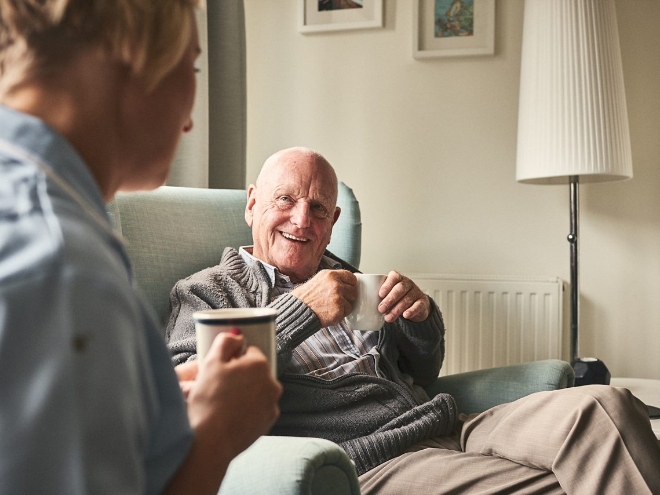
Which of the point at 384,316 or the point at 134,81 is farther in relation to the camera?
the point at 384,316

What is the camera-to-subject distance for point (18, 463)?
35cm

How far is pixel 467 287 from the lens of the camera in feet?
7.73

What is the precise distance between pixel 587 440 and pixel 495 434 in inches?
7.6

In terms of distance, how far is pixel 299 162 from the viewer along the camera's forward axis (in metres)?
1.61

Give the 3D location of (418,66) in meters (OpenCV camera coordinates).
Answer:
(0.34, -0.69, 2.45)

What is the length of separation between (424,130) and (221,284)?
1.31 meters

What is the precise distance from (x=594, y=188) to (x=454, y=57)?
2.33ft

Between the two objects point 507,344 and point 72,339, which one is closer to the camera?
point 72,339

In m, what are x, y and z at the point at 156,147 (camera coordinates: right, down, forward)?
(-0.14, -0.08, 0.52)

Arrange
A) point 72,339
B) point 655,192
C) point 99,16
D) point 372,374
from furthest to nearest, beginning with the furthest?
point 655,192
point 372,374
point 99,16
point 72,339

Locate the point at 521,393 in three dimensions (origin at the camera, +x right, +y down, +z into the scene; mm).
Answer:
(465, 354, 1553)

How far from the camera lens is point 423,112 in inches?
96.8

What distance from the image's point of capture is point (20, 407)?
0.35 metres

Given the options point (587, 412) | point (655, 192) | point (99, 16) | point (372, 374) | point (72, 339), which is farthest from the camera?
point (655, 192)

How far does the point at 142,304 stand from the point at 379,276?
90cm

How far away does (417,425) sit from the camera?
53.4 inches

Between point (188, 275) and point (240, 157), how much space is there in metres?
0.86

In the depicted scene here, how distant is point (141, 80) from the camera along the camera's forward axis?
0.48 meters

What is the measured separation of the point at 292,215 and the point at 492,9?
4.30 feet

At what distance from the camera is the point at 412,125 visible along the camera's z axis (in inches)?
97.3

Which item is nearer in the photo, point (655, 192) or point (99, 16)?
point (99, 16)

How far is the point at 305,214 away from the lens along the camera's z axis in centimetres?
157
